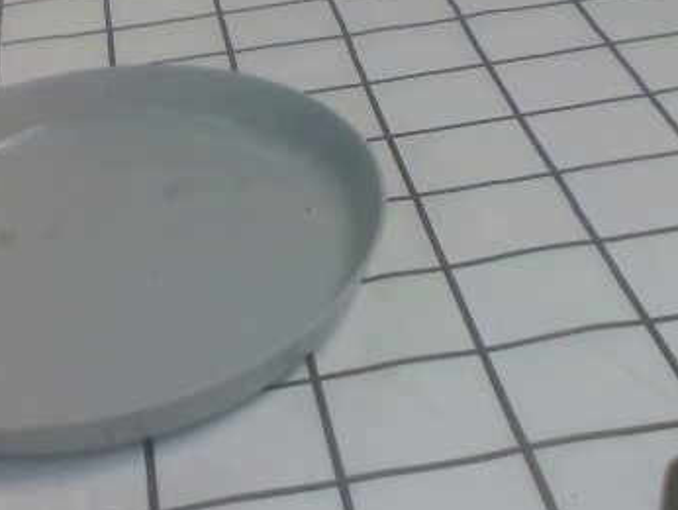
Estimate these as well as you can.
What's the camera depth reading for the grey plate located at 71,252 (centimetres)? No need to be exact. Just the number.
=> 40
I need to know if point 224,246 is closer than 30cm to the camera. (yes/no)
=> no
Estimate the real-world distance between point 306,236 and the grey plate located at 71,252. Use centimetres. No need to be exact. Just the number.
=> 8
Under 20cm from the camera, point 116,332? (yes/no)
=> no
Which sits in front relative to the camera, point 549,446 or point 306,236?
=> point 549,446
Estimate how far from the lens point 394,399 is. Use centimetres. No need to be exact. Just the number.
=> 34
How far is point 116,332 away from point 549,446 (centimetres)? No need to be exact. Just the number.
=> 14
